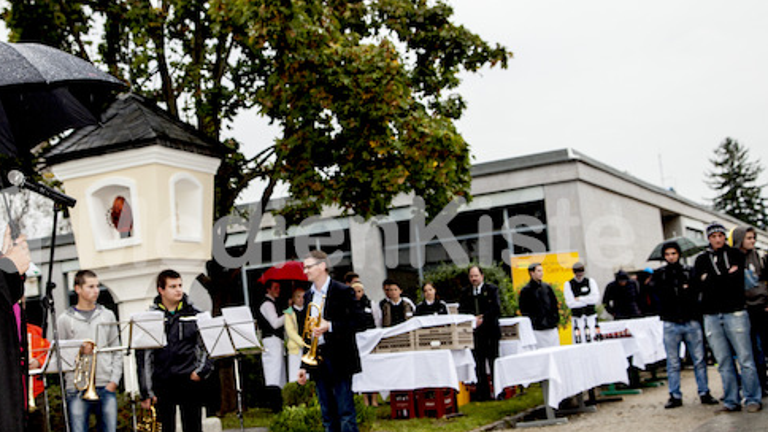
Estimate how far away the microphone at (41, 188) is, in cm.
437.1
